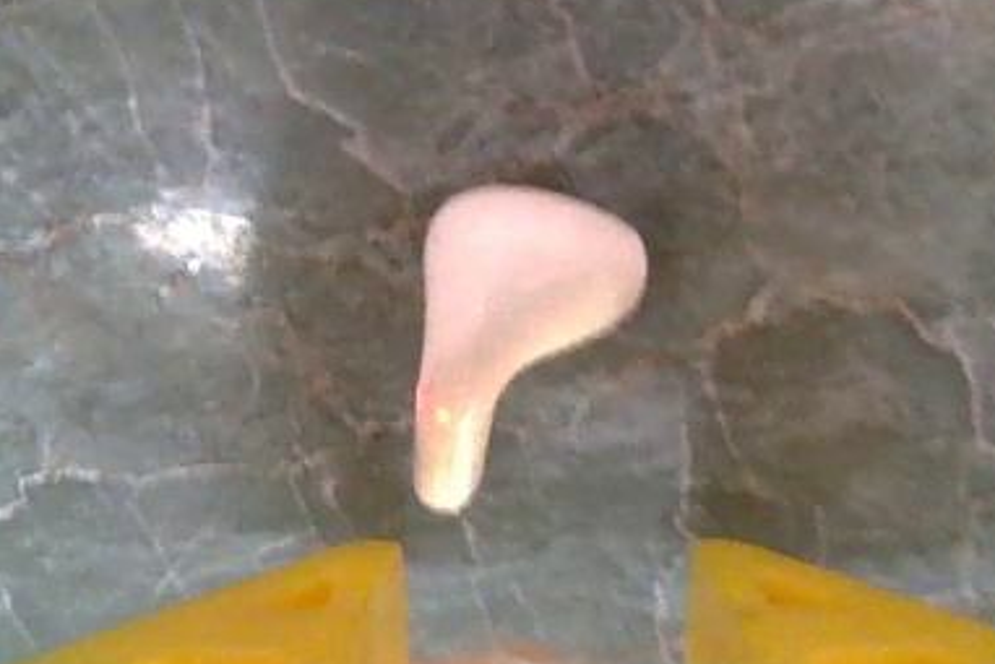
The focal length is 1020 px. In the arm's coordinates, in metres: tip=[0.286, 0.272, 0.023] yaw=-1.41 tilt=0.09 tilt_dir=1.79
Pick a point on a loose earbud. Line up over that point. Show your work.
Loose earbud: at (517, 298)
Where the gripper would land: (552, 549)
Gap right in the image ≈ -0.003 m
Gap up in the image ≈ 0.031 m
Image right, in the arm's axes = (cos(yaw), sin(yaw)) = (cos(-1.41), sin(-1.41)) = (0.160, -0.987)
Image up, in the arm's axes = (-sin(yaw), cos(yaw)) = (0.987, 0.160)
Move = gap right * image right + gap up * image up = -0.003 * (0.160, -0.987) + 0.031 * (0.987, 0.160) = (0.030, 0.008) m
New position = tip + move = (0.286, 0.272) + (0.030, 0.008) = (0.316, 0.280) m
Distance to move = sqrt(0.030^2 + 0.008^2) = 0.031 m
Lined up before the move (within 0.02 m)? 0.031 >= 0.02, so no
